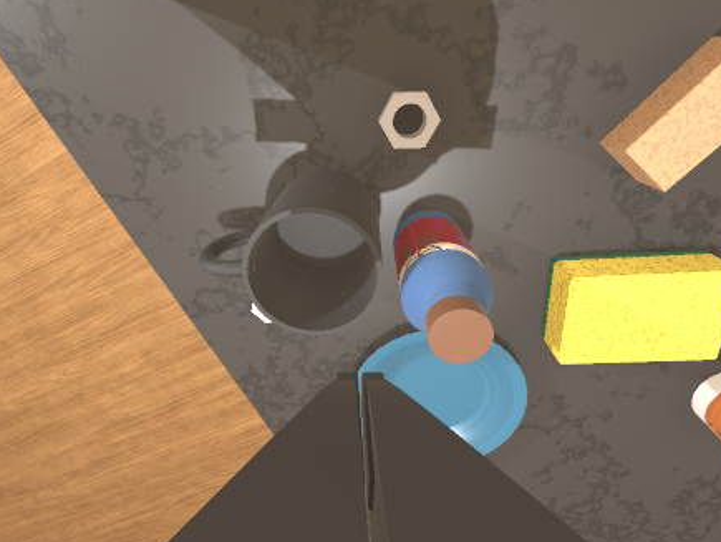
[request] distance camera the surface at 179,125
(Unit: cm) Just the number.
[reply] 27.8
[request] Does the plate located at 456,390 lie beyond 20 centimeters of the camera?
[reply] yep
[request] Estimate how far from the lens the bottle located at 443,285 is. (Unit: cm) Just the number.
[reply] 21.7
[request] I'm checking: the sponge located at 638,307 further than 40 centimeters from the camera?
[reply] nope
